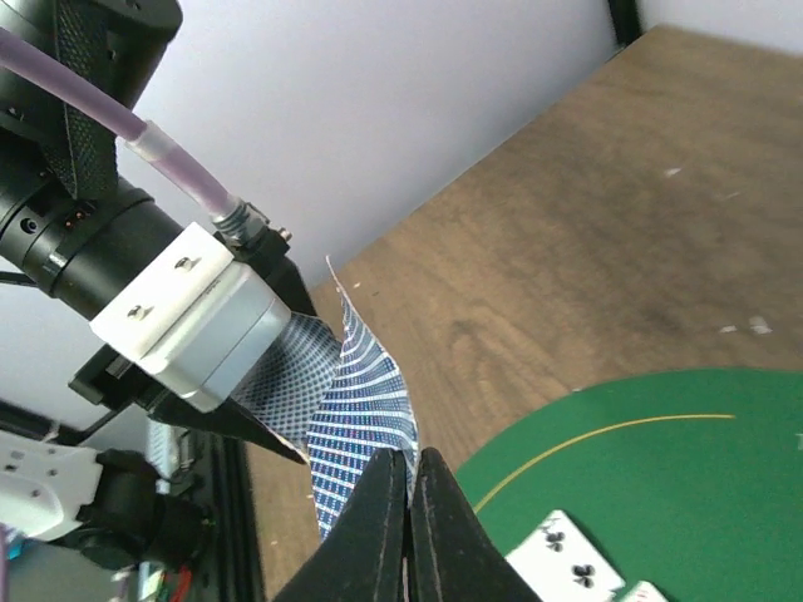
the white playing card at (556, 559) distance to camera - 33 cm
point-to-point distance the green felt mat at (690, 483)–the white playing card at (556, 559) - 10 cm
